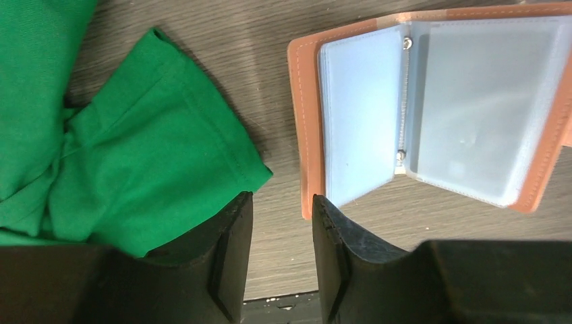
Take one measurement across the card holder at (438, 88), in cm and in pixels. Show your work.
True size ≈ 10.3 cm
Edges: (322, 118), (549, 110)
Size in the image = √((549 - 322)² + (118 - 110)²) = 227 px
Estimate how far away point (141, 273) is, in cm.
4.2
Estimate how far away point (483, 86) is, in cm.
14.2
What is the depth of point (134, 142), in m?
0.178
